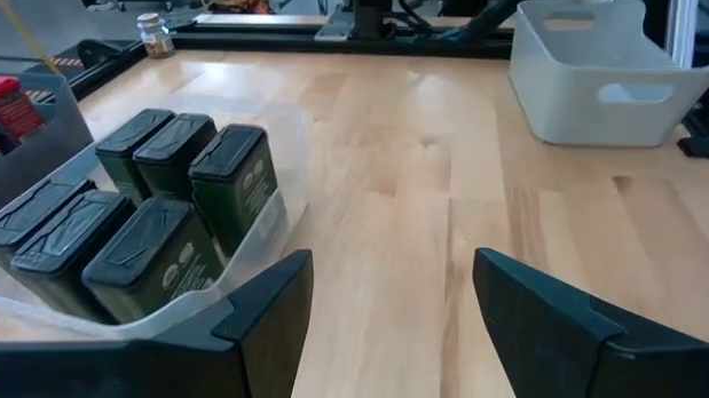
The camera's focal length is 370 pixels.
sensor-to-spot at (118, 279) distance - 6.5 in
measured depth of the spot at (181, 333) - 2.4 in
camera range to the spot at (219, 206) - 9.1 in
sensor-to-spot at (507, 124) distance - 15.7 in
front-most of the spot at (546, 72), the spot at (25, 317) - the spot at (25, 317)
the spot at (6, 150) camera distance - 13.6 in
